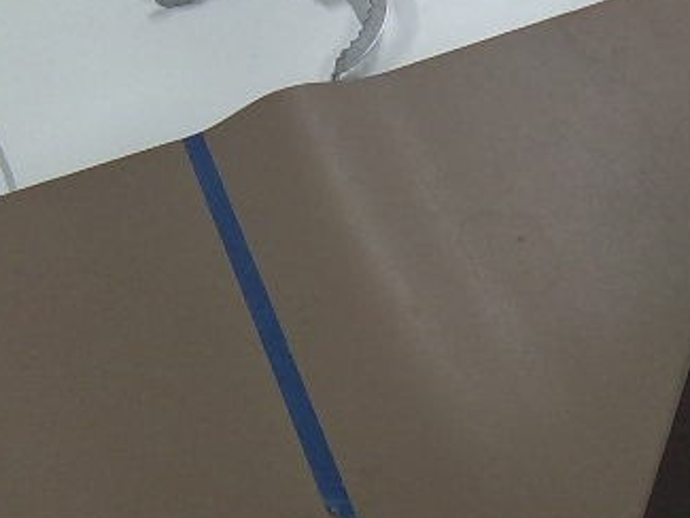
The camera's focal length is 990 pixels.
Please estimate how far the spot at [13, 47] lies from the spot at [236, 153]. Measure in cm. Roughly is fine. Number only.
27
whether the spot at [665, 412] is farther from the viewer than the spot at [13, 47]
no
Estimate the distance between the camera and the spot at [236, 153]. Measure in cm. Roughly is fine. Number only.
48
How far does the camera sit from the spot at [345, 9]? Measure in cm. Roughly is fine. Number only.
67
Determine whether the spot at [11, 406] is located at a distance greater than 90 centimetres from the camera.
no
In this picture, how far from the camera is the spot at [652, 287]? Measure in cm. Roughly is fine. Number only.
43
What is the depth value of the spot at [510, 476]? Measure in cm. Roughly is fine. Number only.
39
